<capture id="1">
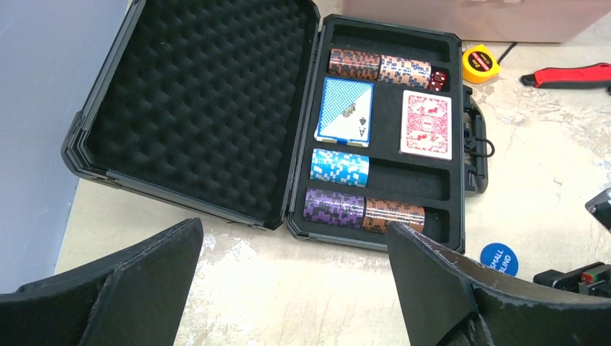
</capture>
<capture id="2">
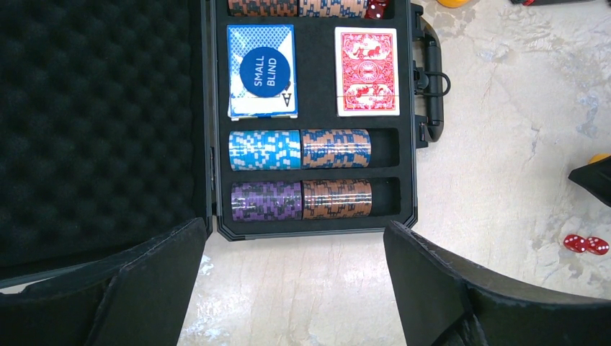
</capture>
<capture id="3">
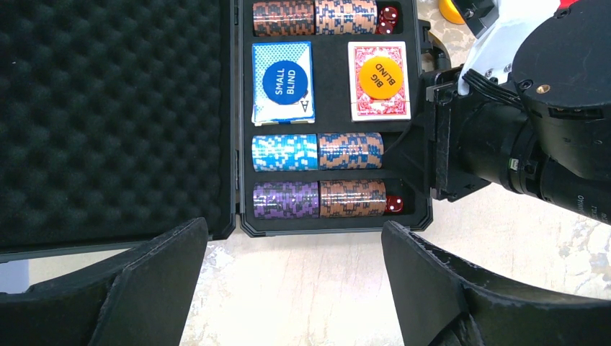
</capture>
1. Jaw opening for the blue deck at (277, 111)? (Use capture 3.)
2.5 in
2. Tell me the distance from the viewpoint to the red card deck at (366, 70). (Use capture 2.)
12.5 in
